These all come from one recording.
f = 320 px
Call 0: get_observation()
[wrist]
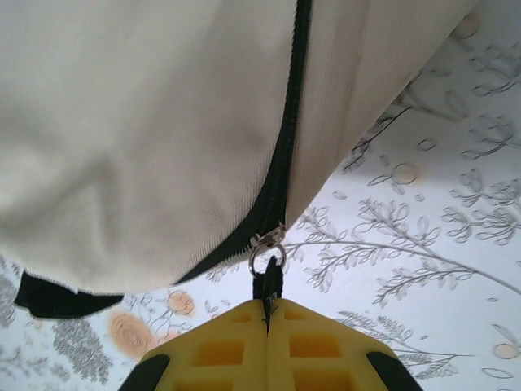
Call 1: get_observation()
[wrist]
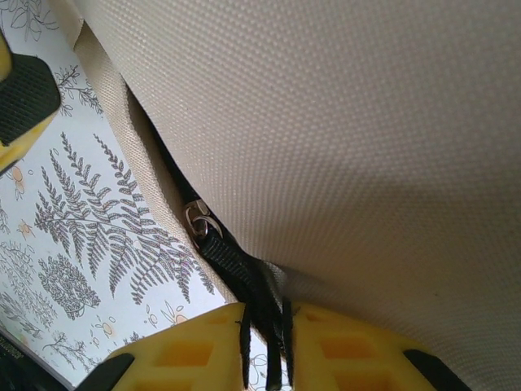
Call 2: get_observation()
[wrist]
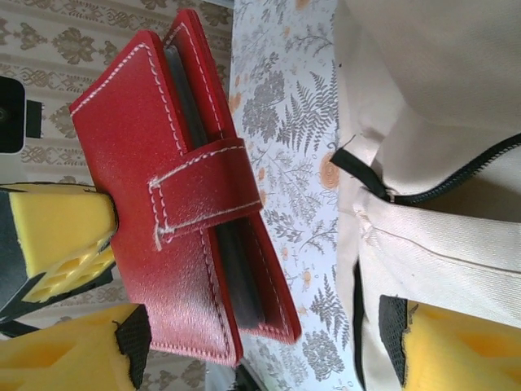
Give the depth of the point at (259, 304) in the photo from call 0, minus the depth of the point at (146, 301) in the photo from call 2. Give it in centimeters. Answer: -3.9 cm.
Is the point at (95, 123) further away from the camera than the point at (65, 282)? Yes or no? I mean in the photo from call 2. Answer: No.
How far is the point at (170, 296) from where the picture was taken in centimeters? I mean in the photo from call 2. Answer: 11.3 cm.
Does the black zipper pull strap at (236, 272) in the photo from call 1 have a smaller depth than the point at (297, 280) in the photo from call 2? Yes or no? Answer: Yes.
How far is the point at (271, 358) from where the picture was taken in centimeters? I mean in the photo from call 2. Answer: 45.4 cm.
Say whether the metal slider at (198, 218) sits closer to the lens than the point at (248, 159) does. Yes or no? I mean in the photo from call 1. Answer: No.
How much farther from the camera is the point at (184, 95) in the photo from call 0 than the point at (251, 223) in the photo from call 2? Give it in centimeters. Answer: 4.3 cm.
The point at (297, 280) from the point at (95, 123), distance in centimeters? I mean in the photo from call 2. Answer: 32.4 cm.
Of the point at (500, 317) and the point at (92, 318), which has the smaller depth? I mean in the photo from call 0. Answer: The point at (500, 317).
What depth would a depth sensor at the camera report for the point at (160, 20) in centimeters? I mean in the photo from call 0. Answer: 14.1 cm.
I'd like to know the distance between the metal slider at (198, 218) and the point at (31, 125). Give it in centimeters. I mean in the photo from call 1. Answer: 5.9 cm.
